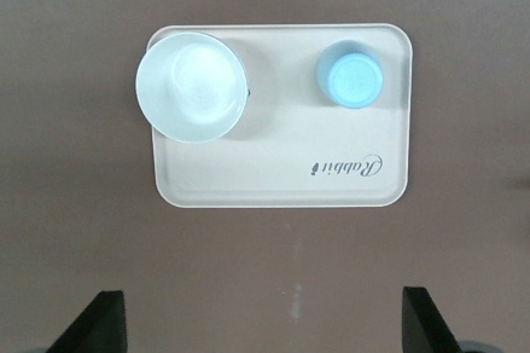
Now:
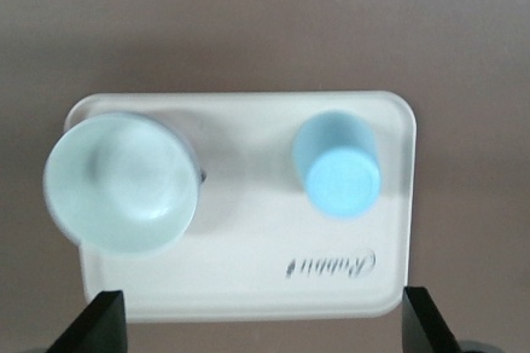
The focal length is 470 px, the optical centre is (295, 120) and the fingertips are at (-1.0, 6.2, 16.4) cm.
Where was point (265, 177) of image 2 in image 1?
[295, 93]
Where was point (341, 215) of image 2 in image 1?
[353, 107]
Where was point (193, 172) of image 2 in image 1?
[243, 81]
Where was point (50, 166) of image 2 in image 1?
[137, 75]
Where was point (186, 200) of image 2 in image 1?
[236, 102]
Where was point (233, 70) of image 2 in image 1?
[273, 8]
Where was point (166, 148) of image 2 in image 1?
[223, 63]
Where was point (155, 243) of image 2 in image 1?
[213, 135]
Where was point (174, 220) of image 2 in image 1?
[227, 119]
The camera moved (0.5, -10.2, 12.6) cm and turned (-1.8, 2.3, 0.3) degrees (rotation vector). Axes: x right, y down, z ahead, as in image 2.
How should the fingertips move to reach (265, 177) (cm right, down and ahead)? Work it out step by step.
Match in image 1: (295, 93)
Lens distortion: small
Without the rotation = (295, 93) rotated by (1.8, -2.3, -0.3) degrees = (276, 78)
Disparity in y = 78 - 177 = -99 px
Pixels from centre = 78 - 120 = -42 px
Depth = (focal length * move down - pixels from centre * move ahead) / disparity = (470 * (-10.2) - (-42) * 12.6) / (-99) = (-4794 - (-529.2)) / (-99) = -4264.8 / (-99) = 43.1 cm
Right of the camera = (x - centre x) * depth / focal length = (265 - 295) * 43.1 / 470 = -2.8 cm
Down from the camera = (y - centre y) * depth / focal length = (177 - 120) * 43.1 / 470 = 5.2 cm
Offset = (right, down, depth) - fingertips = (-2.8, 5.2, 43.1) - (-1.0, 6.2, 16.4) = (-1.8, -1.0, 26.7) cm
Between the fingers? no
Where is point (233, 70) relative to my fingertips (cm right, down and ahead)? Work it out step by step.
Match in image 1: (273, 8)
Lens distortion: small
Without the rotation = (273, 8) rotated by (1.8, -2.3, -0.3) degrees = (253, -8)
Disparity in y = -8 - 70 = -78 px
Pixels from centre = -8 - 120 = -128 px
Depth = (focal length * move down - pixels from centre * move ahead) / disparity = (470 * (-10.2) - (-128) * 12.6) / (-78) = (-4794 - (-1612.8)) / (-78) = -3181.2 / (-78) = 40.8 cm
Right of the camera = (x - centre x) * depth / focal length = (233 - 295) * 40.8 / 470 = -5.4 cm
Down from the camera = (y - centre y) * depth / focal length = (70 - 120) * 40.8 / 470 = -4.3 cm
Offset = (right, down, depth) - fingertips = (-5.4, -4.3, 40.8) - (-1.0, 6.2, 16.4) = (-4.4, -10.5, 24.4) cm
Between the fingers? no
